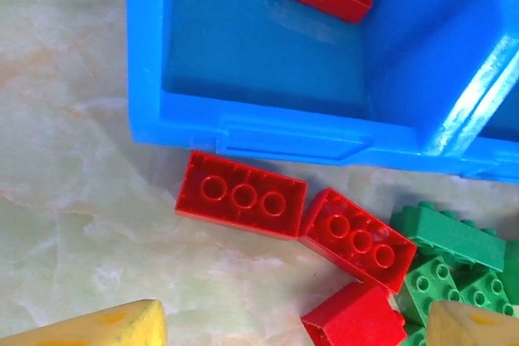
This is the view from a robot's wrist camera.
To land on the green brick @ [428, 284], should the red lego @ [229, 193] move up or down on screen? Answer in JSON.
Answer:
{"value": "down"}
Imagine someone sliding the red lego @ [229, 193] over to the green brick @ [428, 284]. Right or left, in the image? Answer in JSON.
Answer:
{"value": "right"}
